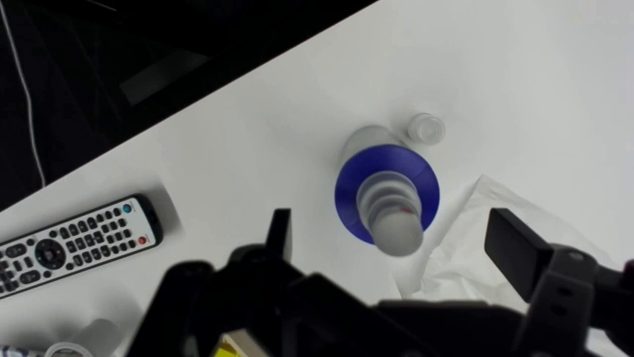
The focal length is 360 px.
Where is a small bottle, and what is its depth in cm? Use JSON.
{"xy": [426, 129], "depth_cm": 28.3}
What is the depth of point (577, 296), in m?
0.090
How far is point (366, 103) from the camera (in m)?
0.299
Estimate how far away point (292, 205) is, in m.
0.324
